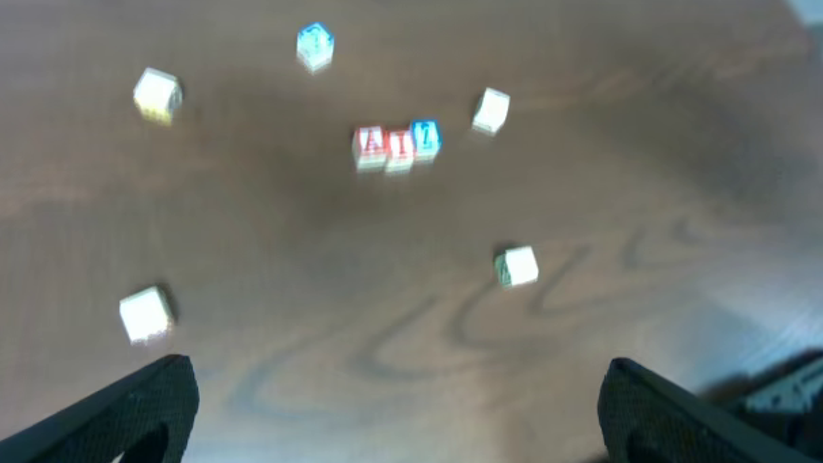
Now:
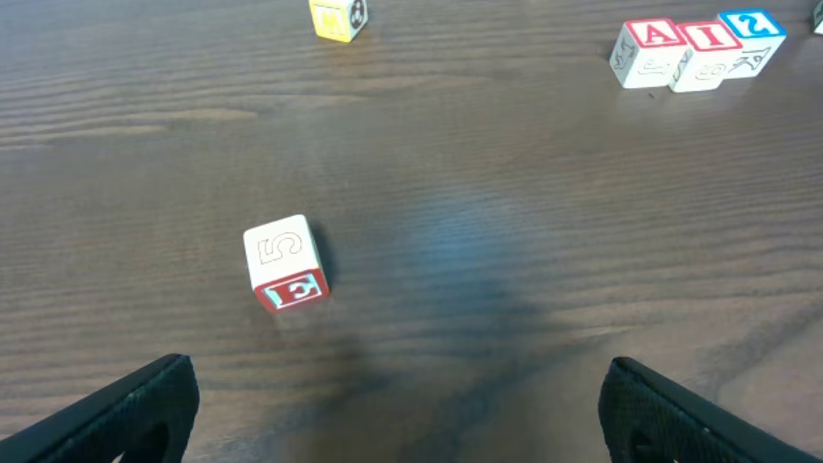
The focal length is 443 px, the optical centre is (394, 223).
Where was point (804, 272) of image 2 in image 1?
[420, 289]
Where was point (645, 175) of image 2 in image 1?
[358, 234]
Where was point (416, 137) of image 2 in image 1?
[223, 210]
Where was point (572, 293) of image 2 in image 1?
[308, 311]
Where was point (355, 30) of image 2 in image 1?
[173, 115]
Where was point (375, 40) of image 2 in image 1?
[191, 116]
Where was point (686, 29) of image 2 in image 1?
[390, 136]
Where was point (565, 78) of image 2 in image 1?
[323, 158]
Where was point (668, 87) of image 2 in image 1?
[383, 167]
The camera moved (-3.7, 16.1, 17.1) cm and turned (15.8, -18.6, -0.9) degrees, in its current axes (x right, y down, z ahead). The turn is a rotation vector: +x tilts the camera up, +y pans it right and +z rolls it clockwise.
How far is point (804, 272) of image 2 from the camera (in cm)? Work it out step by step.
Match in image 1: (420, 289)
Lens distortion: small
Without the rotation = (420, 289) rotated by (-15.8, 18.6, 0.9) degrees = (581, 437)
Parallax in x = 581 - 804 = -223 px
Pixels from centre = 581 - 394 = 187 px
Depth = (focal length * move right - pixels from centre * move ahead) / parallax = (443 * (-3.7) - 187 * 17.1) / (-223) = (-1639.1 - 3197.7) / (-223) = -4836.8 / (-223) = 21.7 cm
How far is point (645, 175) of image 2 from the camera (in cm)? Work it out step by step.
Match in image 1: (358, 234)
Lens distortion: small
Without the rotation = (358, 234) rotated by (-15.8, 18.6, 0.9) degrees = (506, 364)
Parallax in y = 364 - 175 = 189 px
Pixels from centre = 364 - 223 = 141 px
Depth = (focal length * move down - pixels from centre * move ahead) / parallax = (443 * 16.1 - 141 * 17.1) / 189 = (7132.3 - 2411.1) / 189 = 4721.2 / 189 = 25.0 cm
